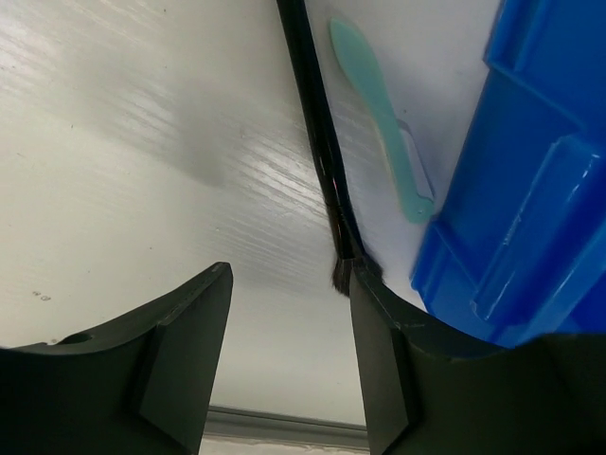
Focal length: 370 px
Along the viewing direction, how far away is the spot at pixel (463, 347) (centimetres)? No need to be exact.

7

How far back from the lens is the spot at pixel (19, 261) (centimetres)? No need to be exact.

17

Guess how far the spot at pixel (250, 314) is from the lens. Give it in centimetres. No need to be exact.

23

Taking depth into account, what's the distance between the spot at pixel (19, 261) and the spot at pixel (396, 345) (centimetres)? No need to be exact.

18

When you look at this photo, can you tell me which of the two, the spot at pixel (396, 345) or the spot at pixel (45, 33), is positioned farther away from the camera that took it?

spot at pixel (45, 33)

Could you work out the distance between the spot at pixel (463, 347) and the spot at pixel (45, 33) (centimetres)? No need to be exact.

15

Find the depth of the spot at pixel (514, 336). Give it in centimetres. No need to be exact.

13

